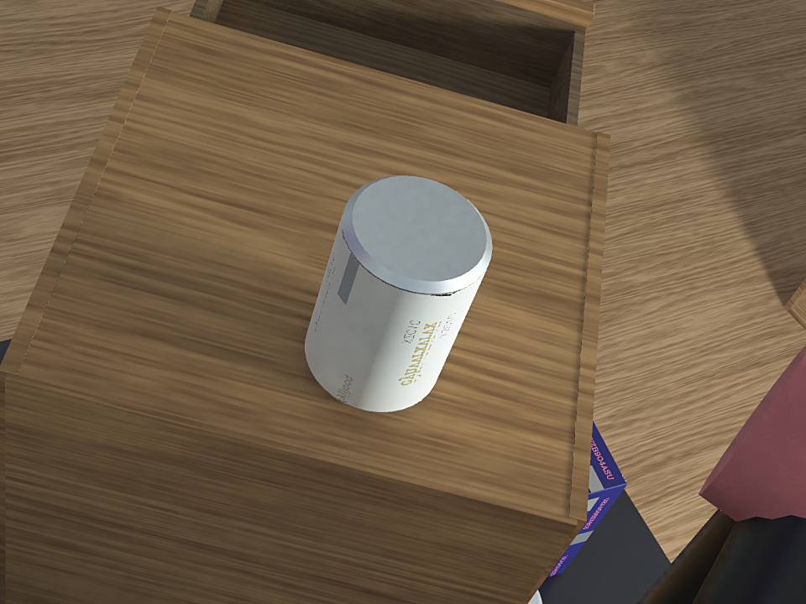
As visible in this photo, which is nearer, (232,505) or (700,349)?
(232,505)

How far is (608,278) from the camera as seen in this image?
8.035ft

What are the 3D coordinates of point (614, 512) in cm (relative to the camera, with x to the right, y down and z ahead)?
(19.7, 19.6, 121.0)

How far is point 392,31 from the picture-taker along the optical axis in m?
0.99

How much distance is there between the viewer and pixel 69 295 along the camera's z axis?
680 millimetres

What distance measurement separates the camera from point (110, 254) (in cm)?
70.3

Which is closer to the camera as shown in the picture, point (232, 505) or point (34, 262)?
point (232, 505)

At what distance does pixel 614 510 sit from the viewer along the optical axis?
121.2 cm

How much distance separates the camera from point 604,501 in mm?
1048

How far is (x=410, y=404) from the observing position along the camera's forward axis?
68.1 cm

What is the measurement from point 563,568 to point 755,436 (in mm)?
671

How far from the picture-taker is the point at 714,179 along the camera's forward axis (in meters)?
2.69

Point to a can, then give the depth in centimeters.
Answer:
[395, 292], 59.9 centimeters

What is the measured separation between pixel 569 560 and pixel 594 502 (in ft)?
0.38

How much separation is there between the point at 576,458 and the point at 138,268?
25.6 centimetres

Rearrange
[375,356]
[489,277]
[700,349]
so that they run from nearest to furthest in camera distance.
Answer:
[375,356]
[489,277]
[700,349]

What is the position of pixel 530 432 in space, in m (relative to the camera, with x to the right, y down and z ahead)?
(0.068, 0.070, 0.696)

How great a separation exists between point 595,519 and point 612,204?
156.7 cm
